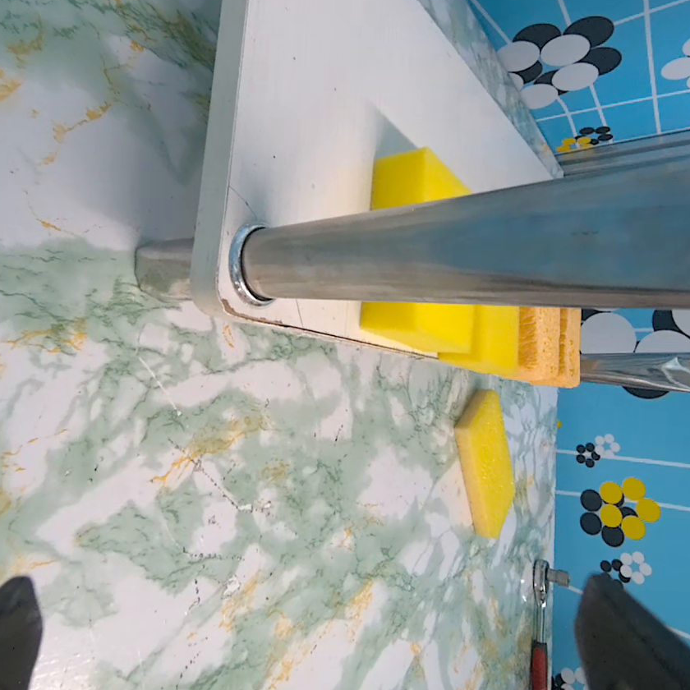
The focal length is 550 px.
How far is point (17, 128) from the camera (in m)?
0.21
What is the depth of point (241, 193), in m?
0.21
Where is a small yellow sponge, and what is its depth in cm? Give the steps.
Location: (481, 427)
Opposite edges: (473, 396), (499, 534)
Apparent size = √((499 − 473)² + (534 − 396)²) = 140 px
Actual size ≈ 13.5 cm
Distance = focal length × actual size ÷ apparent size = 550 × 13.5 ÷ 140 = 53.0 cm
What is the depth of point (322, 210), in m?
0.25
